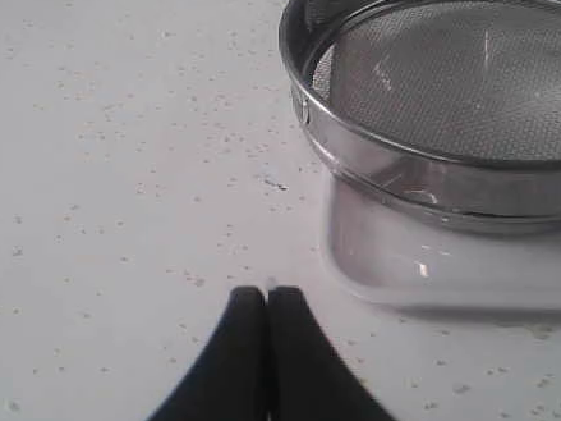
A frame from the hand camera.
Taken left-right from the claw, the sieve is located 5 inches to the right.
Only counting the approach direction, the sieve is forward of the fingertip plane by 9 inches.
